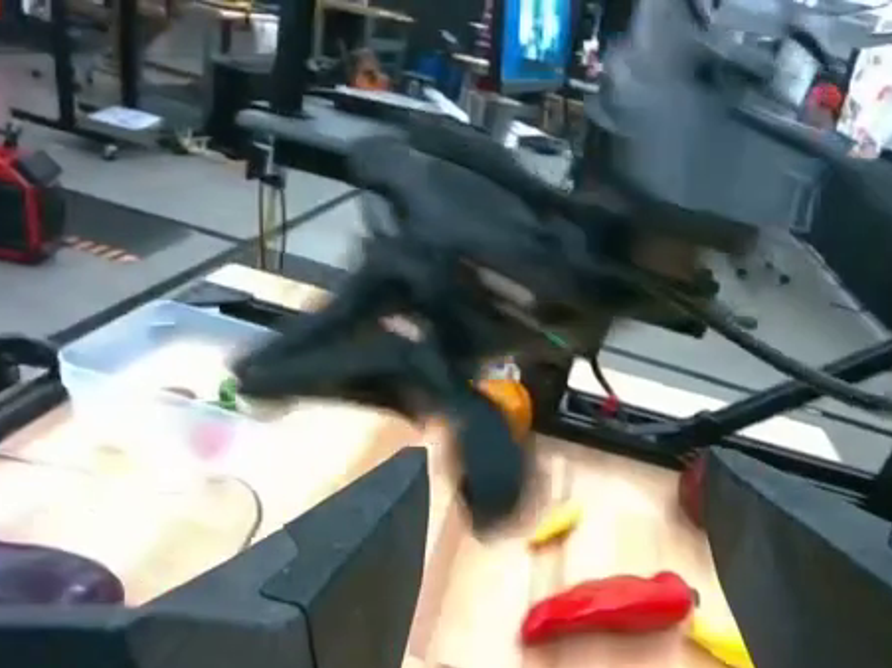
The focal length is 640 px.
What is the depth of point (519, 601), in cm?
44.1
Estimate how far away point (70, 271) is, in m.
2.504
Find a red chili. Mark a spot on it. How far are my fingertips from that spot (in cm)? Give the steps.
Where the fingertips would meet: pixel (569, 474), depth ≈ 11.0 cm
Red chili: pixel (625, 603), depth ≈ 42.3 cm
Ahead = object depth − fingertip depth = 42.3 − 11.0 = 31.3 cm
Right of the fingertips ≈ 6.7 cm
Down from the fingertips ≈ 14.1 cm
Straight-line distance = √(ahead² + right² + down²) = √(31.3² + 6.7² + 14.1²) = 35.0 cm
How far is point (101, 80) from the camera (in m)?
4.111
